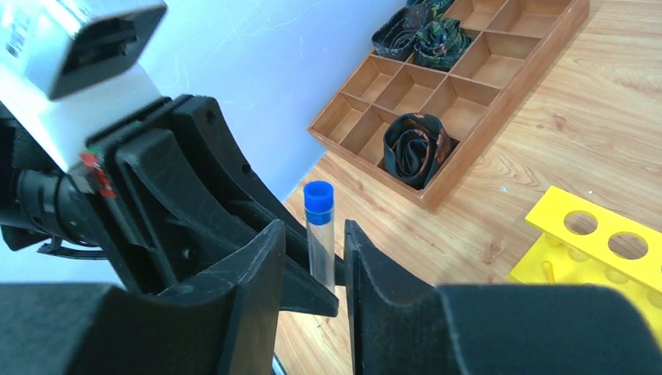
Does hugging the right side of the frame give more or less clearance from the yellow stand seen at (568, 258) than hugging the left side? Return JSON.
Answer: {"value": "less"}
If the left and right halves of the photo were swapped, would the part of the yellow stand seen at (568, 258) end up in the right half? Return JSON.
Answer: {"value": "no"}
